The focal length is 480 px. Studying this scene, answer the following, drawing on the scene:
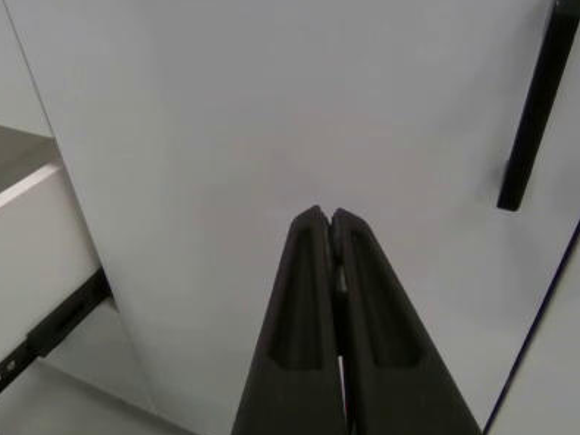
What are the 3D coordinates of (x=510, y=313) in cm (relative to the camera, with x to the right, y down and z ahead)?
(14.9, 6.6, 32.0)

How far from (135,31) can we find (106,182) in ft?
0.49

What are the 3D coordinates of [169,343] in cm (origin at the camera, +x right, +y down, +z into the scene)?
(-13.7, 14.2, 53.4)

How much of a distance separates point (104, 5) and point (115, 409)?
2.220ft

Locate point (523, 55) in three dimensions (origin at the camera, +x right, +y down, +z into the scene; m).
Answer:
(0.111, -0.077, 0.229)

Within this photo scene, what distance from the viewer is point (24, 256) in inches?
17.30

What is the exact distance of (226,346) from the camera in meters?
0.48

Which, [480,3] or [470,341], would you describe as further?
[470,341]

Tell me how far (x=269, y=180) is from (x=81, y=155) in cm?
18.3

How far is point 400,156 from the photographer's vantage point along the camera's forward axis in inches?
11.23

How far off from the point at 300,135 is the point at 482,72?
113mm

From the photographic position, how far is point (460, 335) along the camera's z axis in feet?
1.15

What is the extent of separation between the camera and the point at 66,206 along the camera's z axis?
471mm

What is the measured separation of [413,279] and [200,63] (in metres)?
0.20

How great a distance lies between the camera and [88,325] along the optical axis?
602mm

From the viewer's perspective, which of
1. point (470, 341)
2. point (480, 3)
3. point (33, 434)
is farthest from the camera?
point (33, 434)

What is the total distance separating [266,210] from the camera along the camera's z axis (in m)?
0.35

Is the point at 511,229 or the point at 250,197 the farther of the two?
the point at 250,197

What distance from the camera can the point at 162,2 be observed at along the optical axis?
29.3cm

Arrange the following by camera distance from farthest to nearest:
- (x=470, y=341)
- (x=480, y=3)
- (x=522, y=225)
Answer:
(x=470, y=341) > (x=522, y=225) > (x=480, y=3)

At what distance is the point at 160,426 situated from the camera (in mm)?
757

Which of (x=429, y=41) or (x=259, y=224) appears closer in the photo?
(x=429, y=41)

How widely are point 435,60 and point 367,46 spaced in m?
0.04
